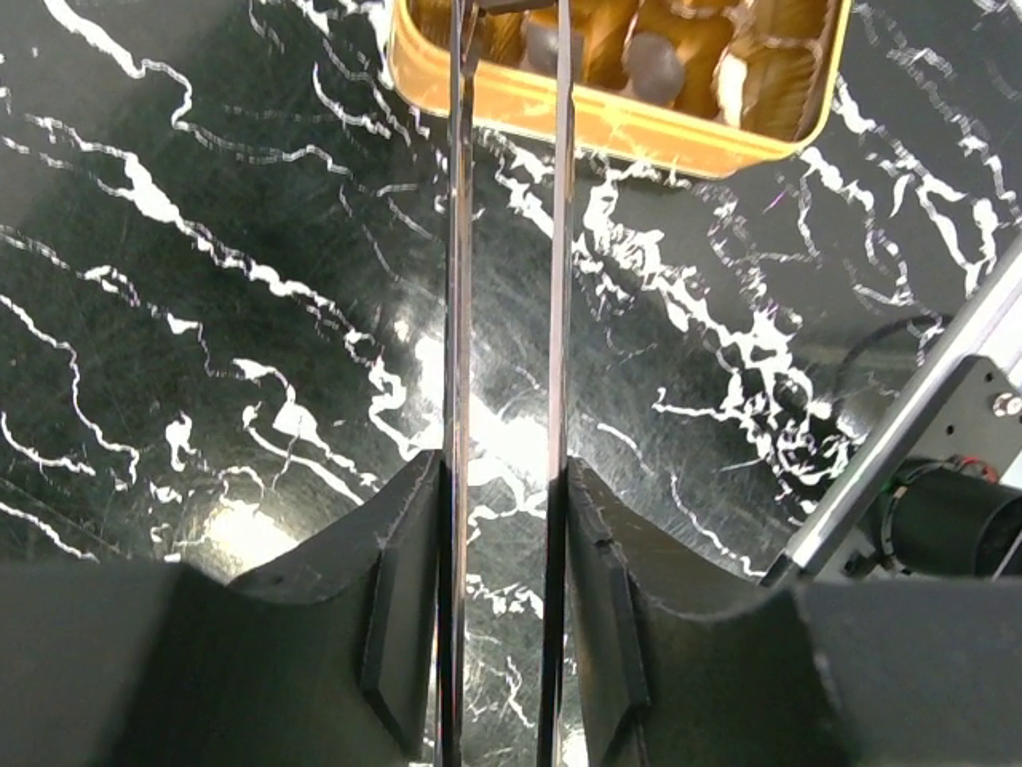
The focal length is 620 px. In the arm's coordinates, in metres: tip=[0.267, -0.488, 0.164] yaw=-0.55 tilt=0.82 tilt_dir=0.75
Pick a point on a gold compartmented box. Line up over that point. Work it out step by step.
Gold compartmented box: pixel (711, 88)
Where the gripper would land: (421, 405)
Gap right in the picture ≈ 0.121 m
Gap up in the picture ≈ 0.142 m
Picture right, in the arm's axes = (cos(yaw), sin(yaw)) = (cos(-0.55), sin(-0.55)) = (0.853, -0.523)
Picture up, in the arm's axes = (-sin(yaw), cos(yaw)) = (0.523, 0.853)
Move = gap right × picture right + gap up × picture up = 0.121 × (0.853, -0.523) + 0.142 × (0.523, 0.853) = (0.177, 0.058) m
Target = tip + move = (0.267, -0.488) + (0.177, 0.058) = (0.444, -0.430) m
Distance to move = √(0.177² + 0.058²) = 0.186 m
Already lined up (within 0.02 m)? 0.186 ≥ 0.02, so no
